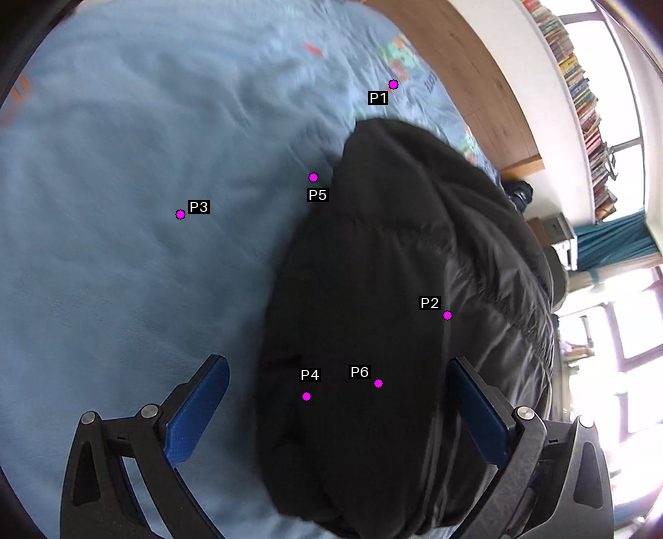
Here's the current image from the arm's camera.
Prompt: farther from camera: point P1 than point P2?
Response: yes

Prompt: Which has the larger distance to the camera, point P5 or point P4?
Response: point P5

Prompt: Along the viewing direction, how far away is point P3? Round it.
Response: roughly 12cm

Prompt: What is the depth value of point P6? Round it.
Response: roughly 10cm

